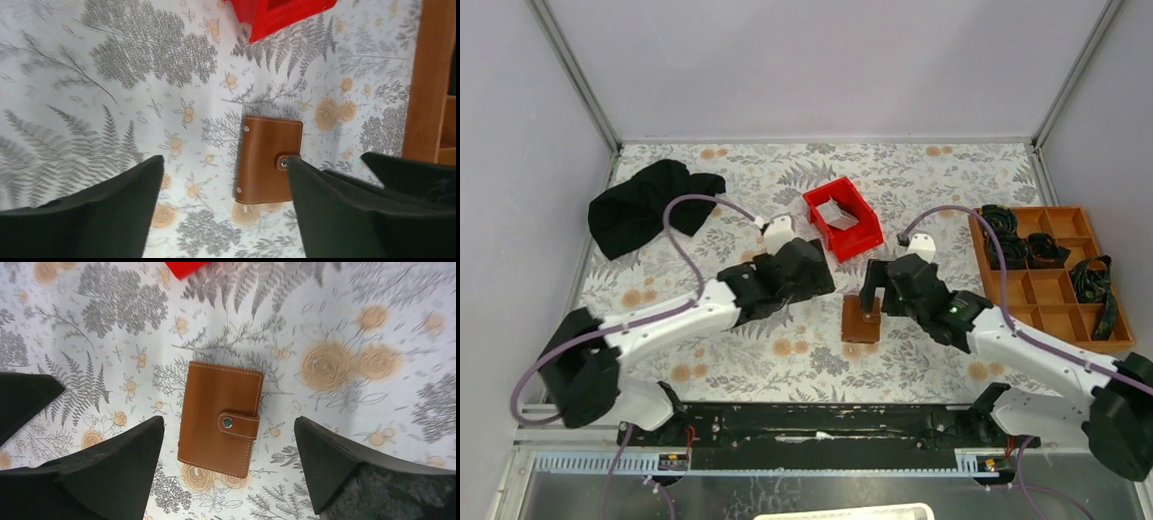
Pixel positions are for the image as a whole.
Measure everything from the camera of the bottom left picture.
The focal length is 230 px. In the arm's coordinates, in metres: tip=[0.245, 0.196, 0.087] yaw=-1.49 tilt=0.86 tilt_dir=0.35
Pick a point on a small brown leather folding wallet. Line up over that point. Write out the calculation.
Small brown leather folding wallet: pixel (215, 418)
Where the gripper would land: (252, 409)
Error right in the picture ≈ -0.037 m
Error up in the picture ≈ -0.010 m
Picture right, in the arm's axes = (cos(yaw), sin(yaw)) = (cos(-1.49), sin(-1.49)) = (0.081, -0.997)
Picture up, in the arm's axes = (-sin(yaw), cos(yaw)) = (0.997, 0.081)
Move = error right × picture right + error up × picture up = -0.037 × (0.081, -0.997) + (-0.010) × (0.997, 0.081) = (-0.013, 0.036) m
Target = tip + move = (0.245, 0.196) + (-0.013, 0.036) = (0.232, 0.232) m
Length of the move = √((-0.013)² + 0.036²) = 0.038 m
Lined up before moving (within 0.02 m)? 0.038 ≥ 0.02, so no
